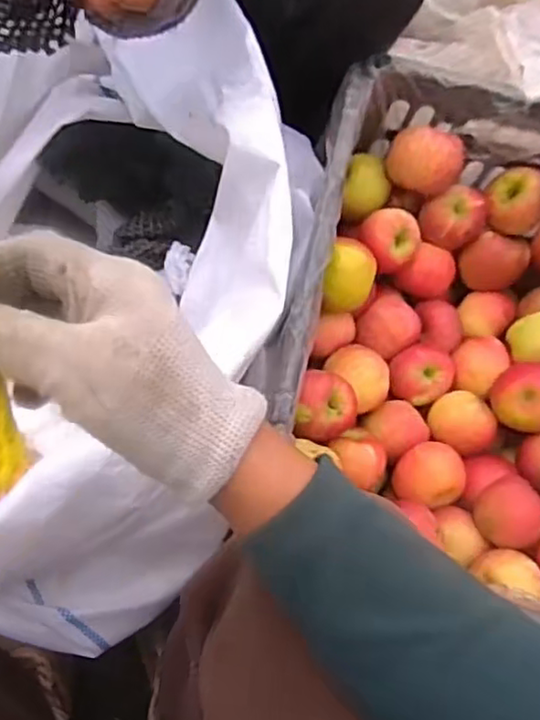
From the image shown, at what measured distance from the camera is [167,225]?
609 mm

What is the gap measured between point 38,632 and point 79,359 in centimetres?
35.5

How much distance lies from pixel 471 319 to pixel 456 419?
13.7 centimetres

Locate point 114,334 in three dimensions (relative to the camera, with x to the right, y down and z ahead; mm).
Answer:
(-55, -8, 222)

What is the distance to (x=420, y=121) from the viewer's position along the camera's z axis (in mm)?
711

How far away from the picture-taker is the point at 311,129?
0.69 m

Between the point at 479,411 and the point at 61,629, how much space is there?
1.453 feet

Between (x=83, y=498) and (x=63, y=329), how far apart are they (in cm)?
22.1

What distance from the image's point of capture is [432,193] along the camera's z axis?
2.316 ft

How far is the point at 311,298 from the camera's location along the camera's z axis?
0.55 metres

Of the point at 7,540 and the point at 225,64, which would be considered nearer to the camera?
the point at 7,540

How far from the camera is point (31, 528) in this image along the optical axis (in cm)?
39.7

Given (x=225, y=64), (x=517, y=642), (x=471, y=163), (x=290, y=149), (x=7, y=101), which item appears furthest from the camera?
(x=471, y=163)

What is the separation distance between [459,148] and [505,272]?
13.9 centimetres

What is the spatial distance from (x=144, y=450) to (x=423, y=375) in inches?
19.61

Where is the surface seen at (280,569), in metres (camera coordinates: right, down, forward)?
(0.004, 0.084, 0.247)

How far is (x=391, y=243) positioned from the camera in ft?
2.24

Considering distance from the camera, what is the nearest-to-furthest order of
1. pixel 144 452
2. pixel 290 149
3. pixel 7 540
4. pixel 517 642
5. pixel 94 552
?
1. pixel 144 452
2. pixel 517 642
3. pixel 7 540
4. pixel 94 552
5. pixel 290 149

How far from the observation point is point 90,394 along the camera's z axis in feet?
0.70

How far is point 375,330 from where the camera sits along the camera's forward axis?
692 mm

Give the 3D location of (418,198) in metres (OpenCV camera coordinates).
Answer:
(0.152, -0.163, 0.742)

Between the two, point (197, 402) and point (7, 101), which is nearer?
point (197, 402)

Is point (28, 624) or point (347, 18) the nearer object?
point (28, 624)
